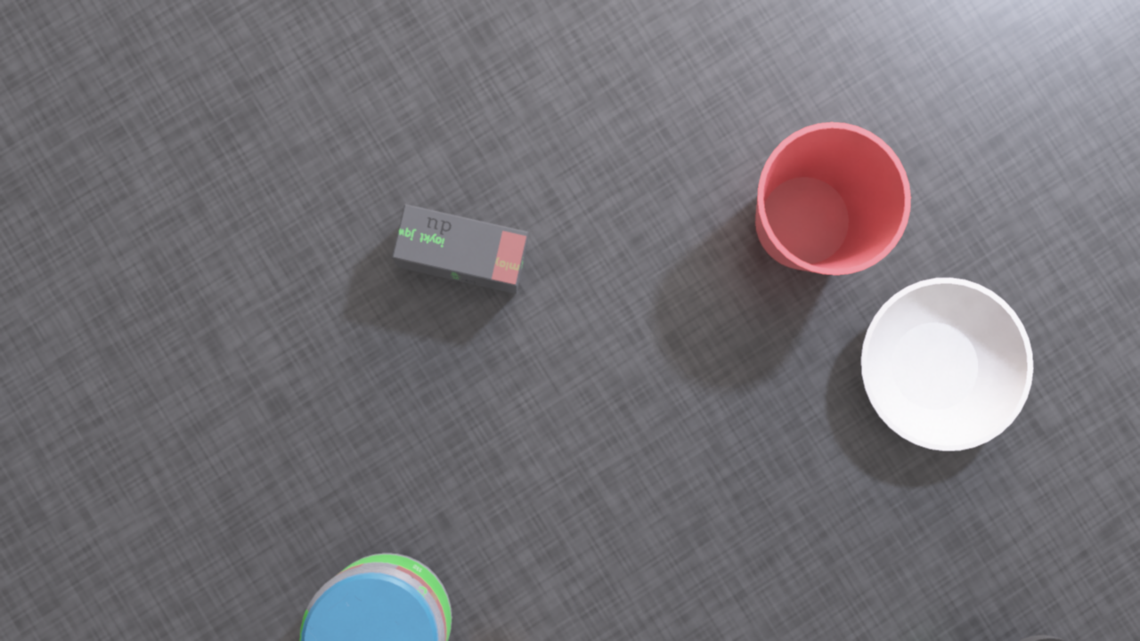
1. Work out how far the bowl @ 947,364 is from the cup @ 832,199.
0.121 m
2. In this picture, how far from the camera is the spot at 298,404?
0.900 m
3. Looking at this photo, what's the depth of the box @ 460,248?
0.862 m
